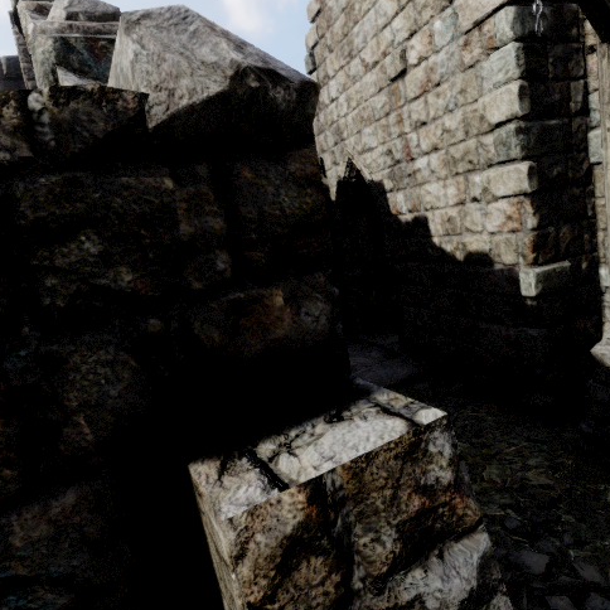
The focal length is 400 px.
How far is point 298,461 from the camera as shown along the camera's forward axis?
1221 millimetres

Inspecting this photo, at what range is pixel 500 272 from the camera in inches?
205

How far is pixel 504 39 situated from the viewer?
437 centimetres

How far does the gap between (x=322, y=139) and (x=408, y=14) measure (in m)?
3.65

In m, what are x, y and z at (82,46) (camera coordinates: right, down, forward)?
(-1.23, -1.43, 2.18)

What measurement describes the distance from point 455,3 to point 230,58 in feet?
16.6

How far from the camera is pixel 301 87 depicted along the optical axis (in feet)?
4.91

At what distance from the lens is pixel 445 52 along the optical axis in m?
5.24

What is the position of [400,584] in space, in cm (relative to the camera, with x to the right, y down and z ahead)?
(27, 80, 118)

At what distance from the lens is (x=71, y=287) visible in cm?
122

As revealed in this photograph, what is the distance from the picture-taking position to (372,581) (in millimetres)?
1149

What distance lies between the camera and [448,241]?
6.07 metres

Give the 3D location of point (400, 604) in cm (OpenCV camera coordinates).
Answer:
(27, 85, 117)

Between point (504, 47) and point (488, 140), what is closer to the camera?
point (504, 47)

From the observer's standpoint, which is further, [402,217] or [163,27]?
[402,217]

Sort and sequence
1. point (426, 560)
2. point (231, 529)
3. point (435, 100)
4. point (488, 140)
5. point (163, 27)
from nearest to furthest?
point (231, 529)
point (426, 560)
point (163, 27)
point (488, 140)
point (435, 100)

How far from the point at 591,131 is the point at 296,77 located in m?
5.00

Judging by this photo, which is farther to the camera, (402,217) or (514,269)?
(402,217)

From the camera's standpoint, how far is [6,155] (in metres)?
1.11

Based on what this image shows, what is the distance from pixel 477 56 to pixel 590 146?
69.7 inches

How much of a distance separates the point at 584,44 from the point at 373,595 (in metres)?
6.12

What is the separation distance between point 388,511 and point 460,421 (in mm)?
4516

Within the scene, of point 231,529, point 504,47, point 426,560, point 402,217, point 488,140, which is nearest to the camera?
point 231,529
